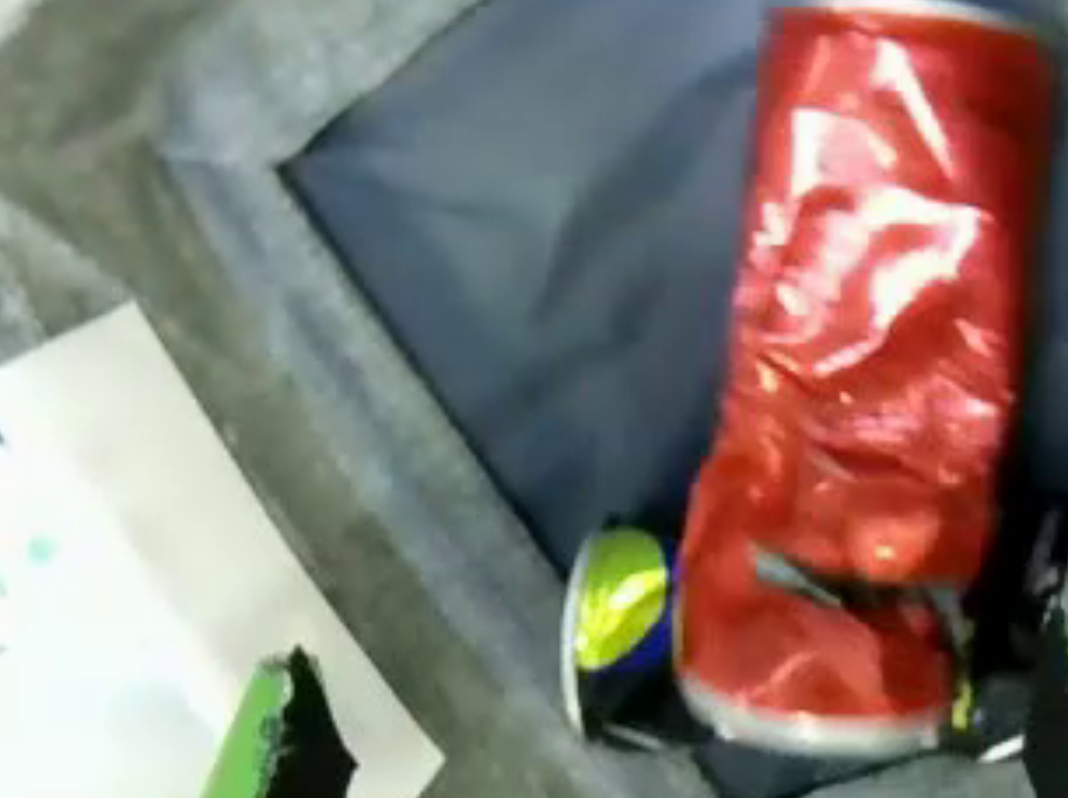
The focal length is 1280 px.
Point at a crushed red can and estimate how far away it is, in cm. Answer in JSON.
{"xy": [842, 498], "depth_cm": 20.1}
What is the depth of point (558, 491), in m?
0.294
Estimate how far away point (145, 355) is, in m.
0.255
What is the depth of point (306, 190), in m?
0.282
